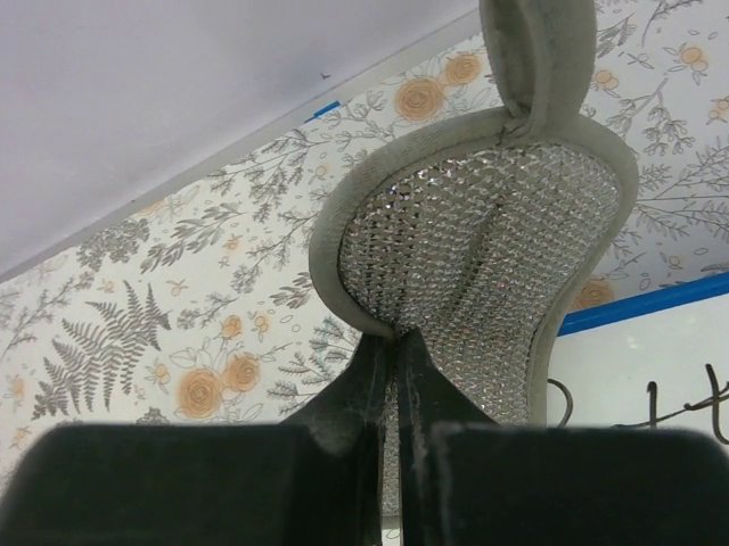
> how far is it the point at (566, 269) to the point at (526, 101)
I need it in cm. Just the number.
5.3
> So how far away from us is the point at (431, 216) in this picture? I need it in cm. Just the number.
11.1
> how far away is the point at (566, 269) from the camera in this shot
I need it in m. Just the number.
0.132
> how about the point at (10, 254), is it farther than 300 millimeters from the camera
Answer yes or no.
yes
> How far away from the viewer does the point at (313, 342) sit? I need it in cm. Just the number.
37.0
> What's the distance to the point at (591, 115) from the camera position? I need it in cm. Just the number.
33.8
